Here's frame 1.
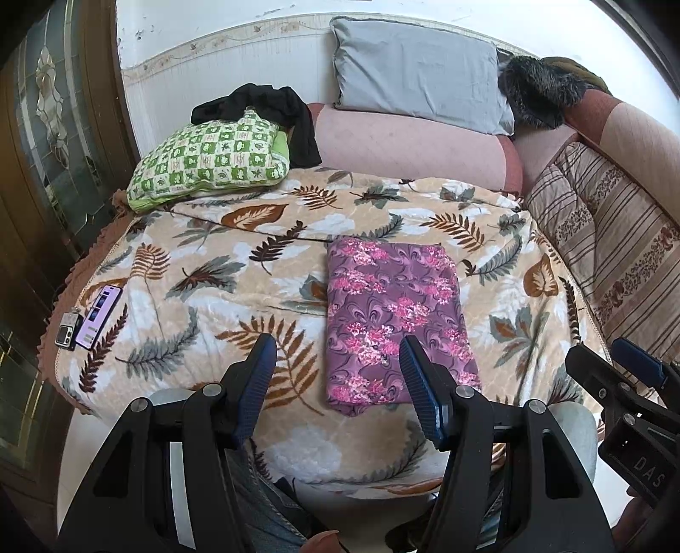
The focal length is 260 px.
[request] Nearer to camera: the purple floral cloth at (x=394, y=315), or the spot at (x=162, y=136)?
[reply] Going with the purple floral cloth at (x=394, y=315).
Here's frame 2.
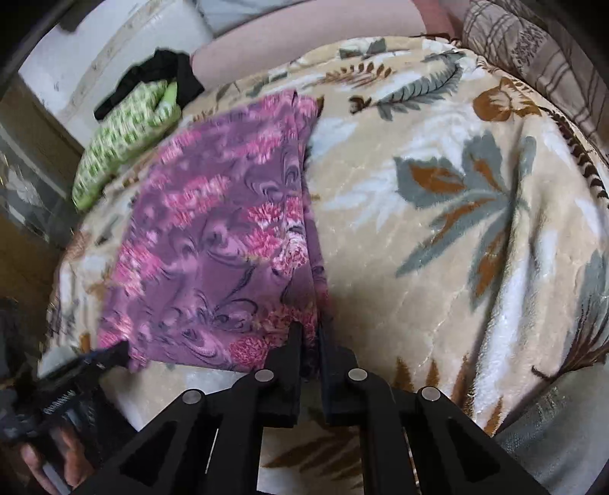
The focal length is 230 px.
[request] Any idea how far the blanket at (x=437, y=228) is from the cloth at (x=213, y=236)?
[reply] 5.9 inches or so.
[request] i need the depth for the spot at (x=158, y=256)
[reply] The camera is 6.4 inches from the spot at (x=158, y=256).
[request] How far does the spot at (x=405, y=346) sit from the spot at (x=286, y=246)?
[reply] I get 3.4 inches.
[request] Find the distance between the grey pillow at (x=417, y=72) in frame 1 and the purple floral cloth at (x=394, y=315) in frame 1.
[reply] ~30.7 inches
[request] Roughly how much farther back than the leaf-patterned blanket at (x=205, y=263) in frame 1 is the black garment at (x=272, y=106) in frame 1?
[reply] 6.4 inches, approximately.
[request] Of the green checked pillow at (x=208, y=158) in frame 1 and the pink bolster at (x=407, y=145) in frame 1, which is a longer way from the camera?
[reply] The pink bolster, by depth.
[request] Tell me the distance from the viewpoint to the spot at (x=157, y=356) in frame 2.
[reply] Somewhere near 5.4 inches.
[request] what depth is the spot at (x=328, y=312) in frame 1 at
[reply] I'd estimate 15.7 inches.
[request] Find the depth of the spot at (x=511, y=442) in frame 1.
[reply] Around 2.4 inches.
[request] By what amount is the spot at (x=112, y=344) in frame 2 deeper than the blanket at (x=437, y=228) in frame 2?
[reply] 0.9 inches, approximately.
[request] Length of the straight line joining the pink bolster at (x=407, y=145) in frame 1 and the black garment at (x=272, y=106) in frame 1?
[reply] 16.8 inches
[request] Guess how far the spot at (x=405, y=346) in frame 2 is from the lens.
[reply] The spot at (x=405, y=346) in frame 2 sits about 4.4 inches away.
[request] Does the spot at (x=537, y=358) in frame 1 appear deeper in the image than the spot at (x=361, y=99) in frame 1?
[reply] no
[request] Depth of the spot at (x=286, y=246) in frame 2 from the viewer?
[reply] About 5.3 inches.
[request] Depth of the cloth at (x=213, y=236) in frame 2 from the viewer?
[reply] Roughly 6.0 inches from the viewpoint.
